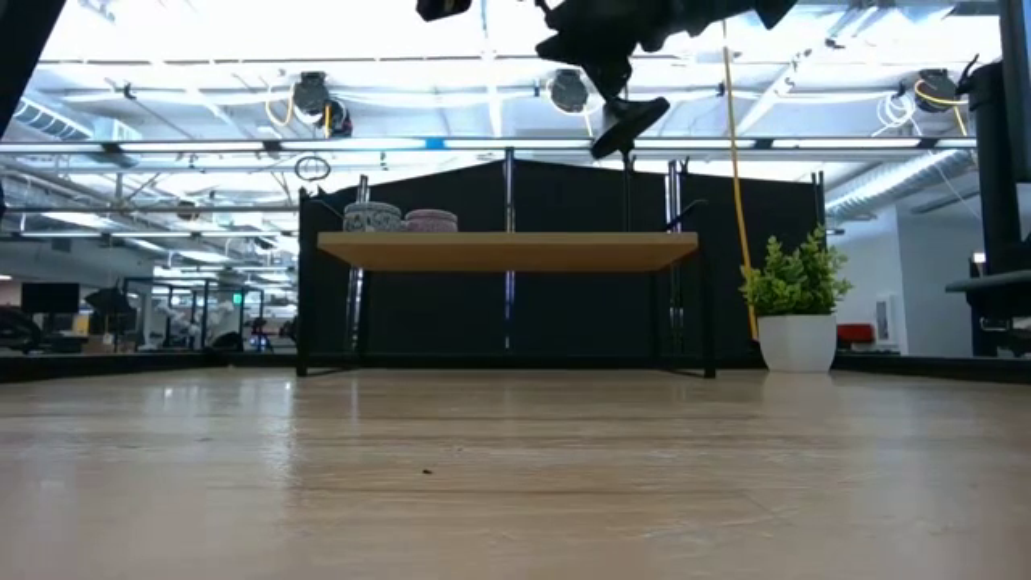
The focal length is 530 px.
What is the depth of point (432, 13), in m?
0.49
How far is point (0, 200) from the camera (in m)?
0.40
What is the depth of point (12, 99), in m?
0.40
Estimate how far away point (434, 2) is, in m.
0.50
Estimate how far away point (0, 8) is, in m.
0.38
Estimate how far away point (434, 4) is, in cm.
49.8
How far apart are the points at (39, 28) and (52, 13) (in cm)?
1.7
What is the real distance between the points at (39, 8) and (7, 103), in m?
0.08
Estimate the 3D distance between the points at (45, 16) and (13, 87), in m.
0.06
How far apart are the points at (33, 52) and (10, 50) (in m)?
0.02
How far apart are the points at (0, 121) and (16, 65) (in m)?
0.04
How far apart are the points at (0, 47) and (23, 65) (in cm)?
2.1
